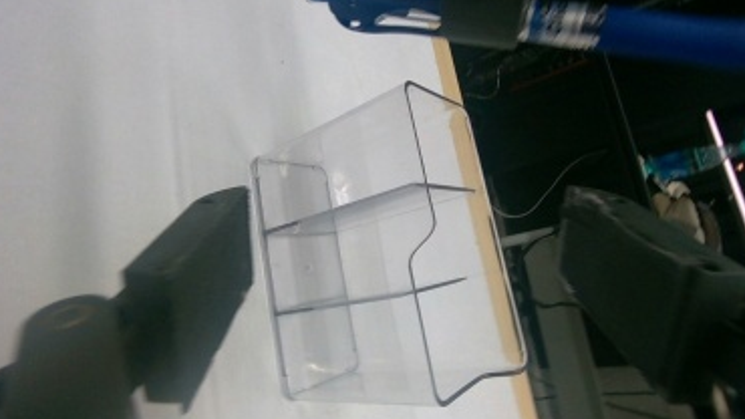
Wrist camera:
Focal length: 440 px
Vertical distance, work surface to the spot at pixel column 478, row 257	0.089 m
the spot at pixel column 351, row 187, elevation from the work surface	0.065 m
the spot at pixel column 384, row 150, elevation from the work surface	0.086 m
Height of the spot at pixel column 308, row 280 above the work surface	0.029 m
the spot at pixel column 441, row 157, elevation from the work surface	0.083 m
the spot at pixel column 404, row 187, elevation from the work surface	0.092 m
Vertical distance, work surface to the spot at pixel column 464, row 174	0.093 m
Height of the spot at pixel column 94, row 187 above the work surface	0.000 m
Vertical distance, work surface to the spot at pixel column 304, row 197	0.035 m
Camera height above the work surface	0.178 m
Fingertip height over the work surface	0.119 m
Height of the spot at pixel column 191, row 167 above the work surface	0.000 m
